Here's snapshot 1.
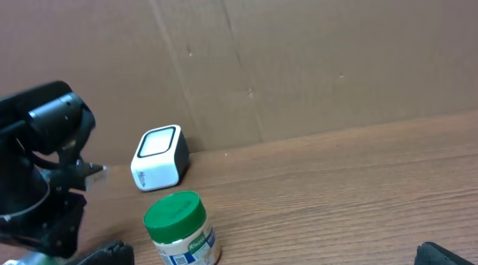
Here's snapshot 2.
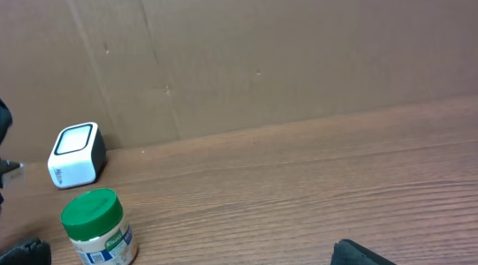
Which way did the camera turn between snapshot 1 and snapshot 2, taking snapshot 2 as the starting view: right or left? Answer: left
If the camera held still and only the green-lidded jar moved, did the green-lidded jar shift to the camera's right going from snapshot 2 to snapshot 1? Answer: yes
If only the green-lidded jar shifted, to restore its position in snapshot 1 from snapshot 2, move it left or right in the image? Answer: right
